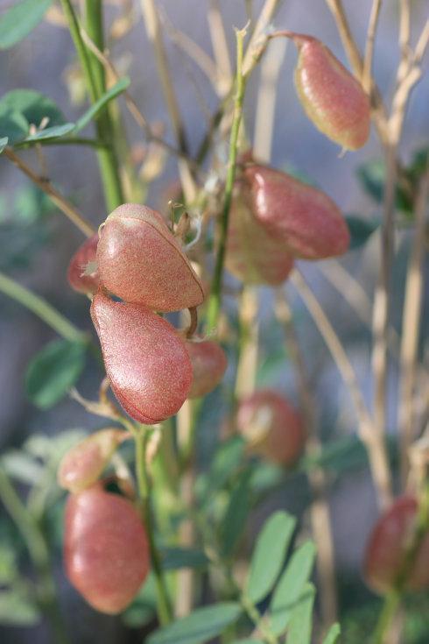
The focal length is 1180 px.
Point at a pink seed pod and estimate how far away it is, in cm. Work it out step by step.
Position in the image: (142, 359)
Edge pixels: (101, 293), (172, 415)
Size in the image = √((172 - 101)² + (415 - 293)²) = 141 px
Actual size ≈ 2.6 cm
Distance = focal length · actual size / size in the image = 1180 · 2.6 / 141 = 21.8 cm
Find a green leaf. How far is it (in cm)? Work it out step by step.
Position in the image: (269, 555)
Edge pixels: (252, 601), (284, 512)
Size in the image = √((284 - 252)² + (601 - 512)²) = 95 px
Actual size ≈ 2.4 cm
Distance = focal length · actual size / size in the image = 1180 · 2.4 / 95 = 29.8 cm
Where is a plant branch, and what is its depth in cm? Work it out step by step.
Position in the image: (228, 190)
Edge pixels: (209, 332), (243, 30)
Size in the image = √((243 - 209)² + (332 - 30)²) = 304 px
Actual size ≈ 6.5 cm
Distance = focal length · actual size / size in the image = 1180 · 6.5 / 304 = 25.2 cm
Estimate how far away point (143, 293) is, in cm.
21.5
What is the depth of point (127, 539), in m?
0.263
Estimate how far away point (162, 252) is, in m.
0.215
